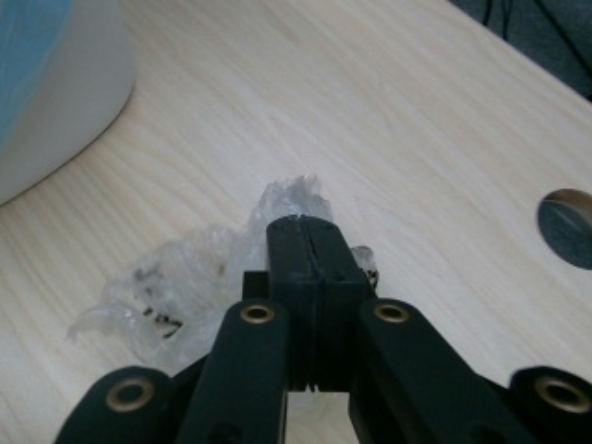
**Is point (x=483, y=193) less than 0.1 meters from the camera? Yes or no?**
No.

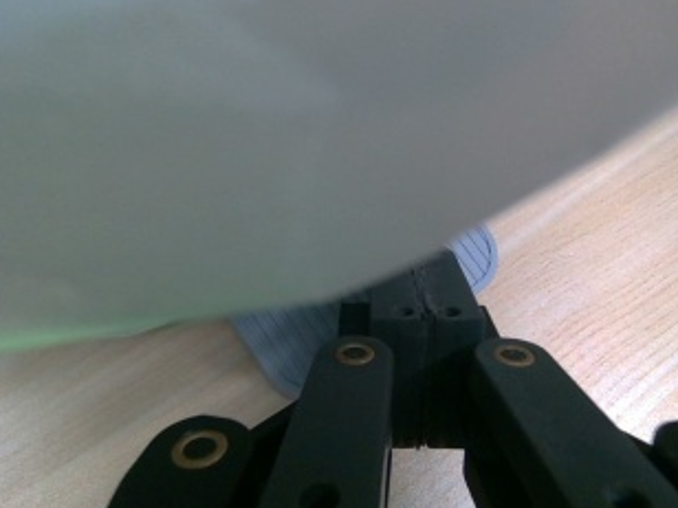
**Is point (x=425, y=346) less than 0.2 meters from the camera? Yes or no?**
Yes.

